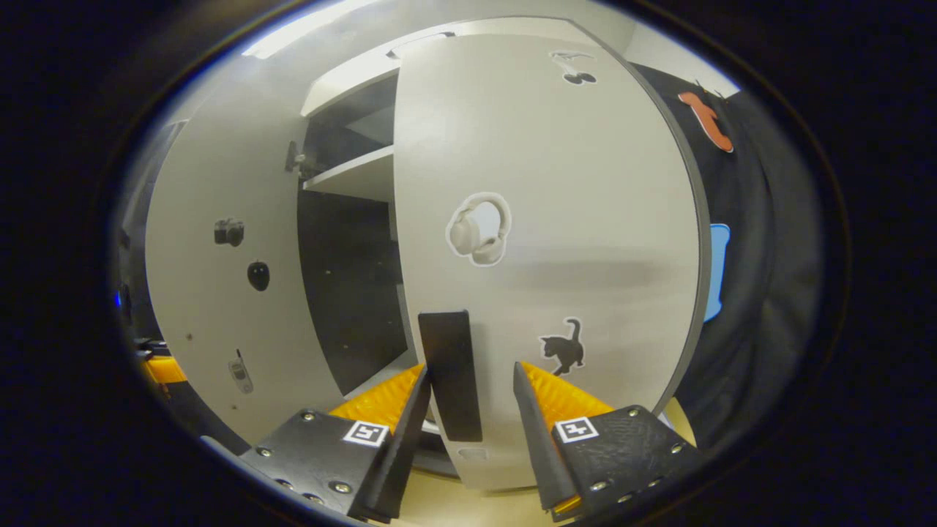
Prompt: Does the headphone sticker at (483, 249) measure less than 58 mm from side to side? True or false?
Response: True

Prompt: From where this photo was taken, how far away is the headphone sticker at (483, 249)?
Response: 172 mm

